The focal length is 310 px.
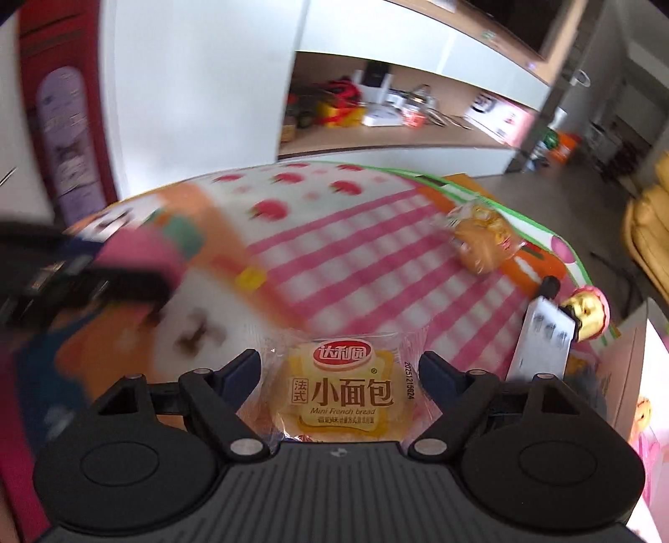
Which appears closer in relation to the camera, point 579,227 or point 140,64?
point 140,64

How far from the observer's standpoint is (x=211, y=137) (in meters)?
0.689

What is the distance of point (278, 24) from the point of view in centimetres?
52.9

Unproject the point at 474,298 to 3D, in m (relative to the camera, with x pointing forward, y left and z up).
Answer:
(0.250, -0.116, -0.015)

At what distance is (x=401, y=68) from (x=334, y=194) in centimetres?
130.1

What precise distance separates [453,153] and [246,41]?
113.7 cm

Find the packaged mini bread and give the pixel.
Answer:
(341, 396)

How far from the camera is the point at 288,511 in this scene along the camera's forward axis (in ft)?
0.127

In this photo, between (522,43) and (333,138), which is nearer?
(333,138)

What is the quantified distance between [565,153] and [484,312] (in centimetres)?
405.1

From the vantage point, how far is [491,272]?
280 mm

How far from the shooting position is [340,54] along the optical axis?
2.280 ft

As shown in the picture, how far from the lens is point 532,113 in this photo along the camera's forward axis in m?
1.472

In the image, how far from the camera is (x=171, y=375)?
0.154 metres

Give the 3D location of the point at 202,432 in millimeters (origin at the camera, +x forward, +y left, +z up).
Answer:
(64, 33, -37)

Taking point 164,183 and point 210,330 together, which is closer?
point 210,330

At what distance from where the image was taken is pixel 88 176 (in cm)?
64.2

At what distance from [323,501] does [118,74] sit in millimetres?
760
